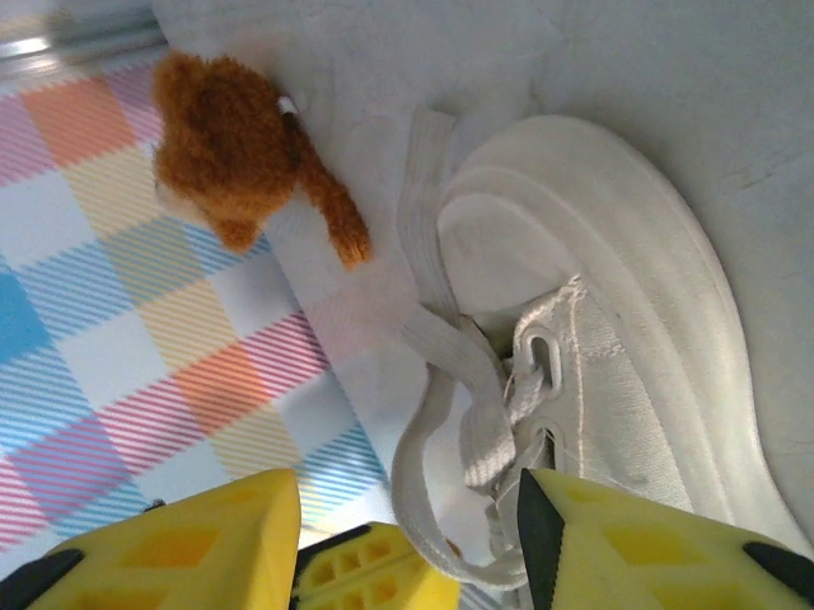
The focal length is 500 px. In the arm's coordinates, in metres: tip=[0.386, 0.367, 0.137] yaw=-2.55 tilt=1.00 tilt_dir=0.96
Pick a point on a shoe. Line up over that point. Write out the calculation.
Shoe: at (578, 305)
Going straight down, the gripper lands at: (752, 259)
Gap right in the image ≈ -0.021 m
Gap up in the image ≈ -0.010 m
Image right, in the arm's axes = (cos(yaw), sin(yaw)) = (cos(-2.55), sin(-2.55)) = (-0.830, -0.558)
Image up, in the arm's axes = (-sin(yaw), cos(yaw)) = (0.558, -0.830)
Move = gap right × image right + gap up × image up = -0.021 × (-0.830, -0.558) + (-0.010) × (0.558, -0.830) = (0.012, 0.020) m
New position = tip + move = (0.386, 0.367) + (0.012, 0.020) = (0.398, 0.387) m
Distance to move = √(0.012² + 0.020²) = 0.023 m
Lined up before the move (within 0.02 m)? 0.023 ≥ 0.02, so no
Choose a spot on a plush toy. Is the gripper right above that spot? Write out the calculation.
Plush toy: at (235, 151)
Going straight down, the gripper lands at: (752, 259)
Gap right in the image ≈ -0.280 m
Gap up in the image ≈ -0.061 m (measured parallel to the ground, though from here the point appears above the landing spot)
Image right, in the arm's axes = (cos(yaw), sin(yaw)) = (cos(-2.55), sin(-2.55)) = (-0.830, -0.558)
Image up, in the arm's axes = (-sin(yaw), cos(yaw)) = (0.558, -0.830)
Move = gap right × image right + gap up × image up = -0.280 × (-0.830, -0.558) + (-0.061) × (0.558, -0.830) = (0.198, 0.207) m
New position = tip + move = (0.386, 0.367) + (0.198, 0.207) = (0.584, 0.574) m
Distance to move = √(0.198² + 0.207²) = 0.286 m
Lined up (within 0.02 m)? 0.286 ≥ 0.02, so no
